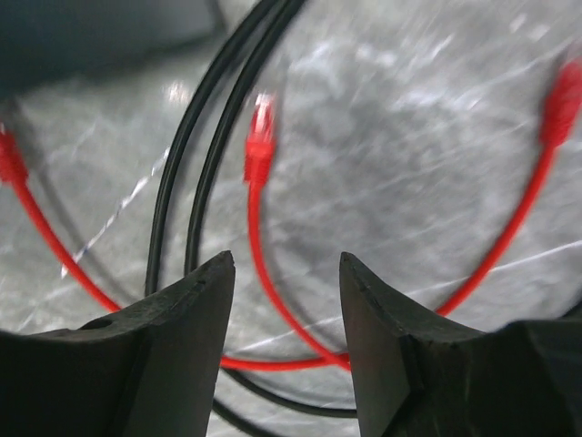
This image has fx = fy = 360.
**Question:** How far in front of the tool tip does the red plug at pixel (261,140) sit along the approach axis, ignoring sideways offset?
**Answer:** Around 50 millimetres.

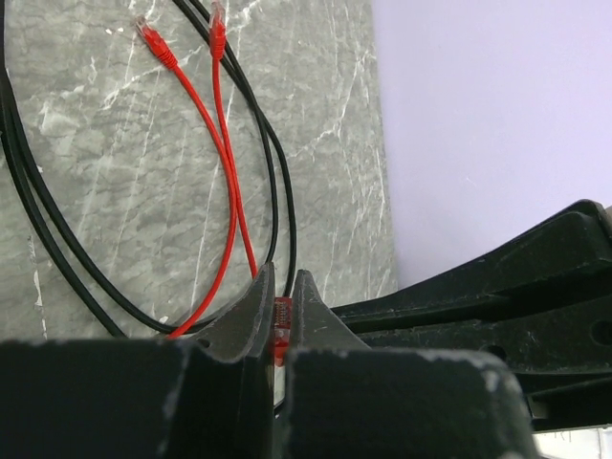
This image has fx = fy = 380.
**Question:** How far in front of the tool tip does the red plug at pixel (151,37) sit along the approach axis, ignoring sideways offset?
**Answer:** Around 232 millimetres.

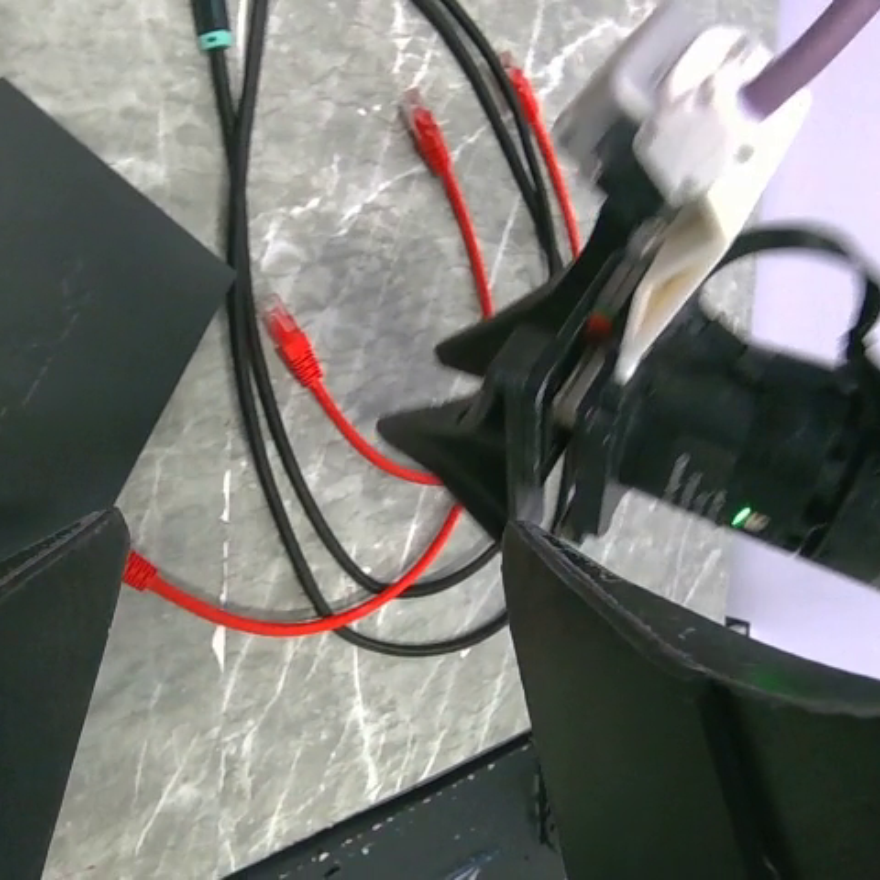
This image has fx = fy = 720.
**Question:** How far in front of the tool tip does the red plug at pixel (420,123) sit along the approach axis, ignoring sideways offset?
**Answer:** Around 265 millimetres.

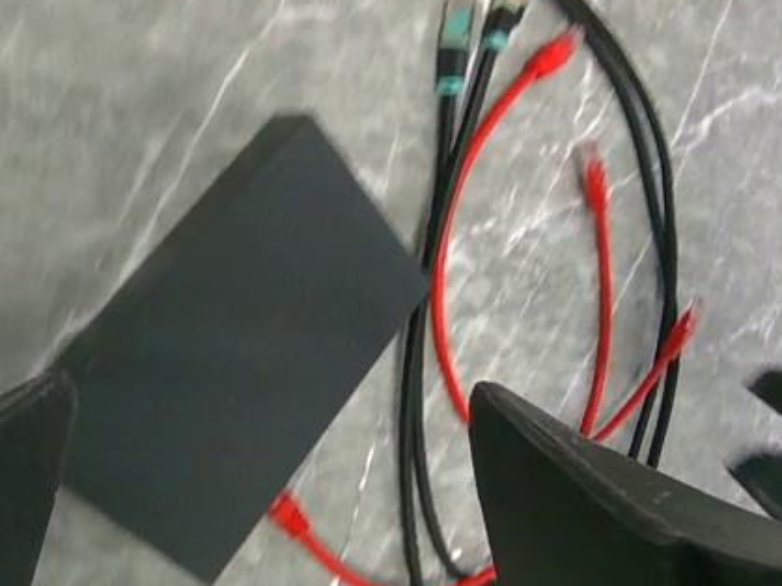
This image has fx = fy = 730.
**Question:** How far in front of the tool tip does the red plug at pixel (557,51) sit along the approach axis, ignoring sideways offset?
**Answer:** Around 258 millimetres.

